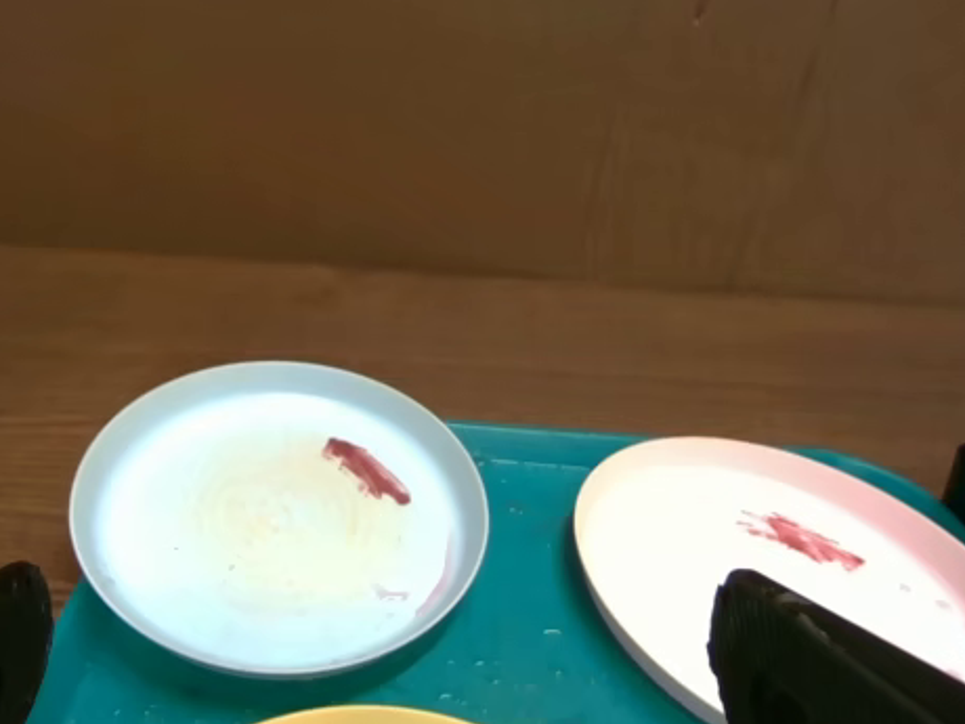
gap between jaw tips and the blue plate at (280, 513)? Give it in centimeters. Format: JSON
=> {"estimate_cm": 23.4}
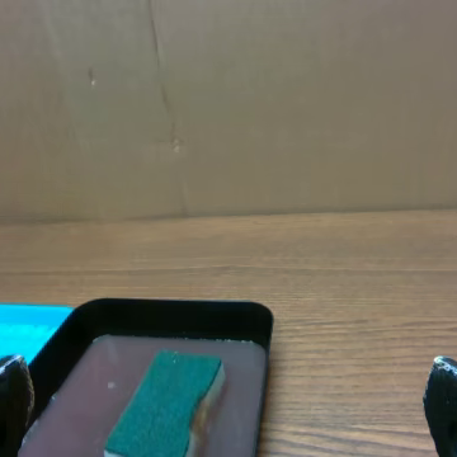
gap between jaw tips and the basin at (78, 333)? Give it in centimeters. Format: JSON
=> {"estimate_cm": 32.2}
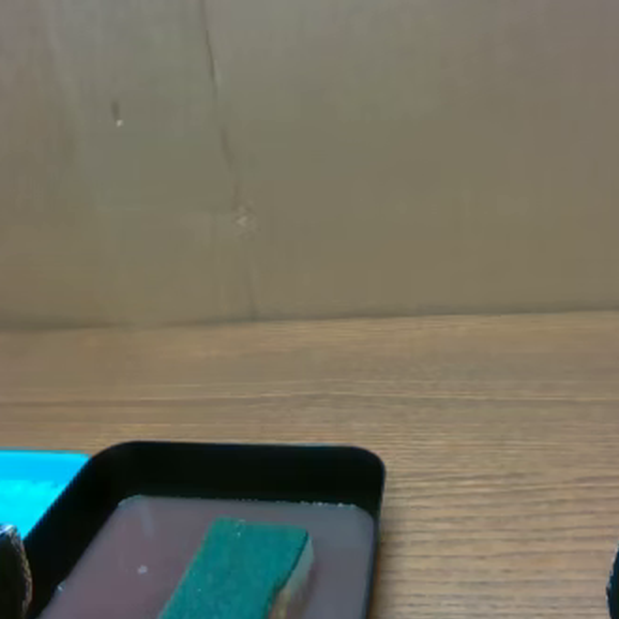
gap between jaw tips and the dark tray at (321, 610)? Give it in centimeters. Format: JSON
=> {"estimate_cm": 23.3}
